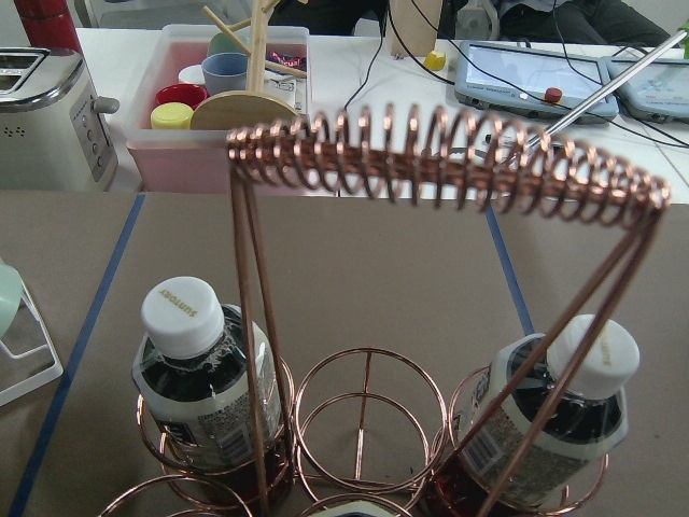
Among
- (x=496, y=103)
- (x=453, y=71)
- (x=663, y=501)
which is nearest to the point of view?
(x=663, y=501)

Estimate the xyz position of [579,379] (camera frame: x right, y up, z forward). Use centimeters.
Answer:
(9.4, -4.8, 20.1)

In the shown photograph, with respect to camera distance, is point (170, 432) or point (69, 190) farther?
point (69, 190)

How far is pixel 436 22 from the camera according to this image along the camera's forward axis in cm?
101.3

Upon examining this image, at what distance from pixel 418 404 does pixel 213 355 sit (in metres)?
0.241

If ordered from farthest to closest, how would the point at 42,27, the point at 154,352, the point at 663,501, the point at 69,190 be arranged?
the point at 42,27 > the point at 69,190 > the point at 663,501 > the point at 154,352

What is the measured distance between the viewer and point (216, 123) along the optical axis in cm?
62.3

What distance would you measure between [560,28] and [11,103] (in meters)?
1.750

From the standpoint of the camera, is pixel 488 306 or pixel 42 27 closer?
pixel 488 306

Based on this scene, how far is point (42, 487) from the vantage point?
13.89 inches

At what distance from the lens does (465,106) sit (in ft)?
3.084

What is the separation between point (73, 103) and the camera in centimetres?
59.9

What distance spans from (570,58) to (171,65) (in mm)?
785

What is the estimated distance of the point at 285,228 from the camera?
1.790ft

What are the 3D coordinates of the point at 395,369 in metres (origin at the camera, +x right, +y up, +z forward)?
(0.044, -0.094, 0.433)

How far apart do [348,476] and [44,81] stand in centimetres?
55.0

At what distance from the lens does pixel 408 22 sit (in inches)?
39.84

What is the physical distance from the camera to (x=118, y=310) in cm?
46.2

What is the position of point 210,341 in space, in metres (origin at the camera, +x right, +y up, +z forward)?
(-0.056, -0.033, 0.207)

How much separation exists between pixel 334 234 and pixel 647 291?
32.6 centimetres

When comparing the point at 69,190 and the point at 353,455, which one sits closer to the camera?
the point at 353,455

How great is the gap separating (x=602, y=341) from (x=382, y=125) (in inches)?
28.97

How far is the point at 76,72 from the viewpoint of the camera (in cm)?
61.3
